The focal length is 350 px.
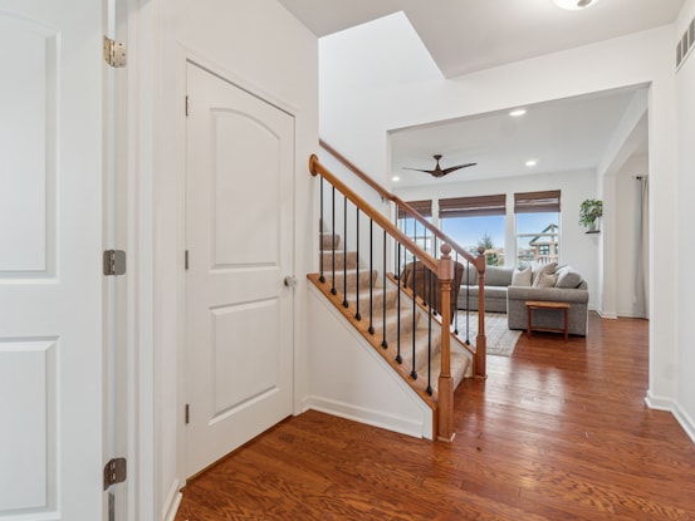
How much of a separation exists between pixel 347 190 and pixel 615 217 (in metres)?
5.56

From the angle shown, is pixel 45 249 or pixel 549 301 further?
pixel 549 301

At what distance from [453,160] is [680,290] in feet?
14.0

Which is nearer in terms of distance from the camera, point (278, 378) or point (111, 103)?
point (111, 103)

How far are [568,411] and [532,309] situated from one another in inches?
95.1

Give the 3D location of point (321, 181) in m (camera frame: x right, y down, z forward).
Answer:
(-0.19, -0.57, 2.51)

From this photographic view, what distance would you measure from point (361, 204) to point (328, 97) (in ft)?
6.72

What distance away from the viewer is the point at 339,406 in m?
2.28

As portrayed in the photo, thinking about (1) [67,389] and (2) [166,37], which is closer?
(1) [67,389]

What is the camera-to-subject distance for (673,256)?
2278 mm

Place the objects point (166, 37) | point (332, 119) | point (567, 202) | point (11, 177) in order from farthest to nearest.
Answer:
point (567, 202) → point (332, 119) → point (166, 37) → point (11, 177)

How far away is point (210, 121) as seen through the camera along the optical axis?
5.71 feet

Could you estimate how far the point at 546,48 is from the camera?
2587mm

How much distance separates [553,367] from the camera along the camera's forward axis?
10.5ft

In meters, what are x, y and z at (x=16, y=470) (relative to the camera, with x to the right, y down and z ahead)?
(-1.07, 0.68, 1.17)

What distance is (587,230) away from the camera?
20.7ft

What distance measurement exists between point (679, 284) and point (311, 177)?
8.33 ft

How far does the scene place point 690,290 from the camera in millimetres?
2023

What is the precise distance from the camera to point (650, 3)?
2106 millimetres

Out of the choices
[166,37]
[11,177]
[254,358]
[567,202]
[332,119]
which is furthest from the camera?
[567,202]

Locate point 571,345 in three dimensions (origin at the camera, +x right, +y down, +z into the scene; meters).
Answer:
(2.56, 0.97, 3.92)

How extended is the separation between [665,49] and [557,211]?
496cm

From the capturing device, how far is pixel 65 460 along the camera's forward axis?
3.91ft
